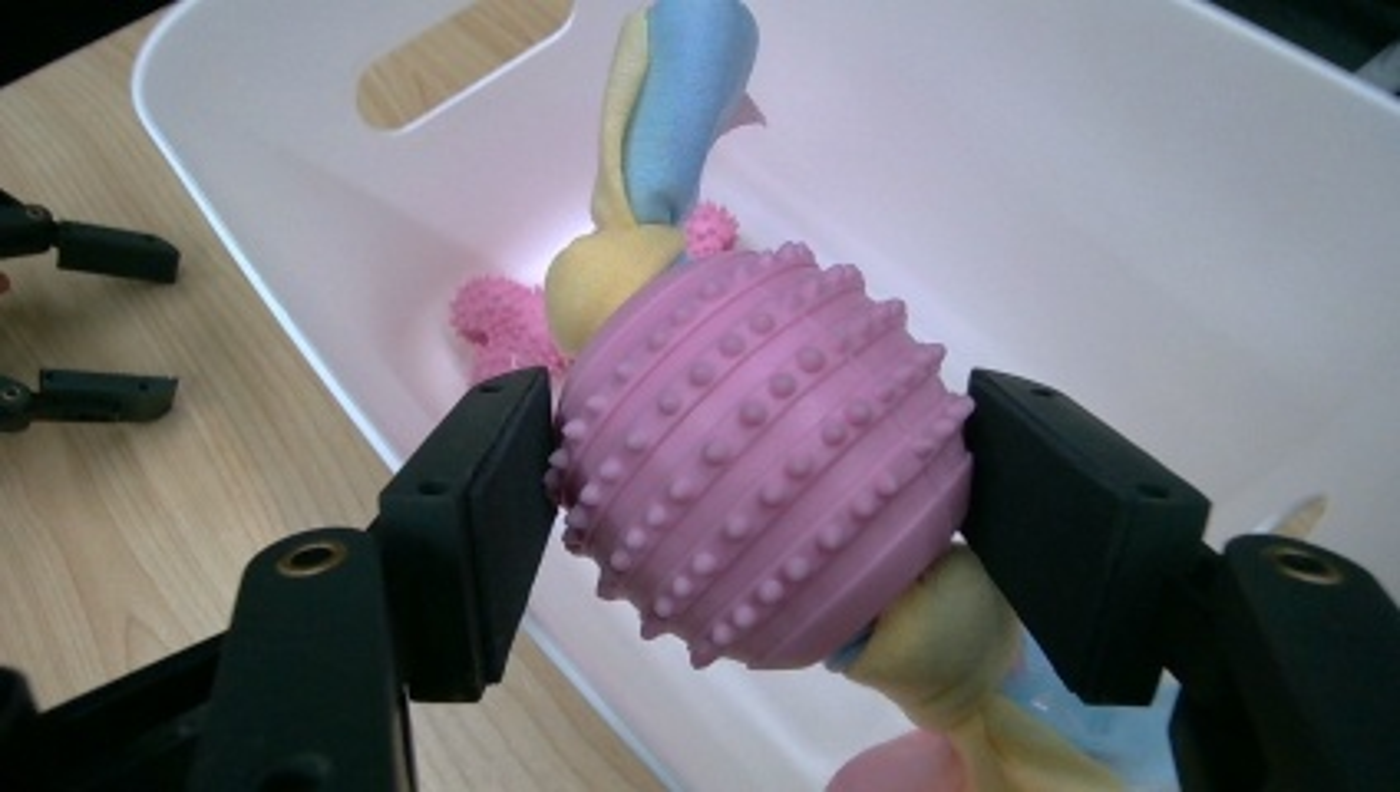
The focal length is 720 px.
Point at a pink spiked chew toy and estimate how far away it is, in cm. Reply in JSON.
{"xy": [761, 473], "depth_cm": 7.8}
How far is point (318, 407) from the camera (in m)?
0.289
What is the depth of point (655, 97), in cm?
10.0
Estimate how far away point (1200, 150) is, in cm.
16.7
